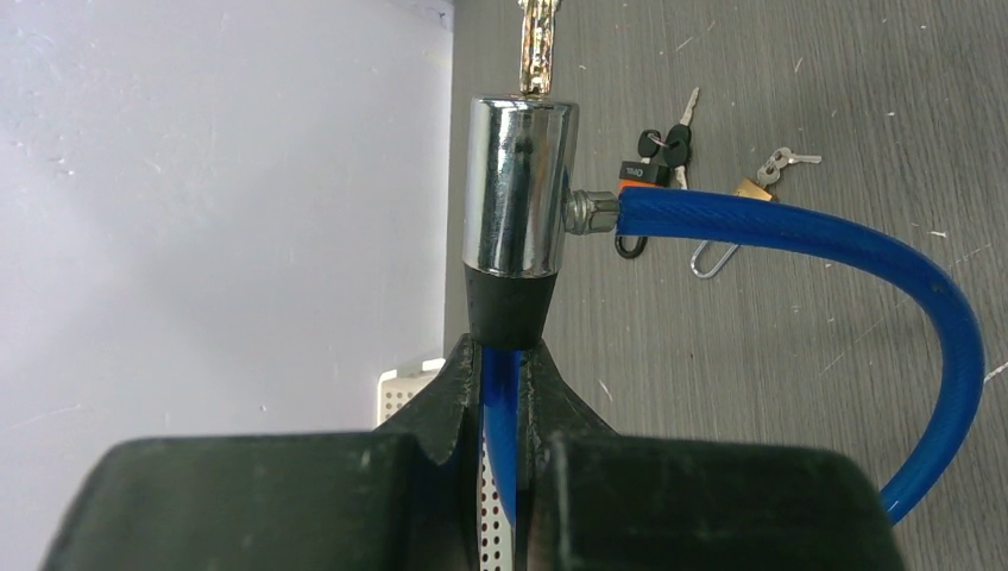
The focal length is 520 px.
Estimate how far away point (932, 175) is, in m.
0.28
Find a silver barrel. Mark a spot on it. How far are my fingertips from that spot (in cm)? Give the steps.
Where the fingertips would meet: at (495, 350), depth: about 14.9 cm
Silver barrel: at (523, 130), depth: about 10.6 cm
Forward = object depth - fingertip depth = 10.6 - 14.9 = -4.3 cm
Right of the fingertips: about 0.7 cm
Down from the fingertips: about -5.1 cm
Distance = sqrt(forward^2 + right^2 + down^2) = sqrt((-4.3)^2 + 0.7^2 + (-5.1)^2) = 6.7 cm
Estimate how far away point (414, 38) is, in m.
0.84
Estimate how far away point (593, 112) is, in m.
0.53
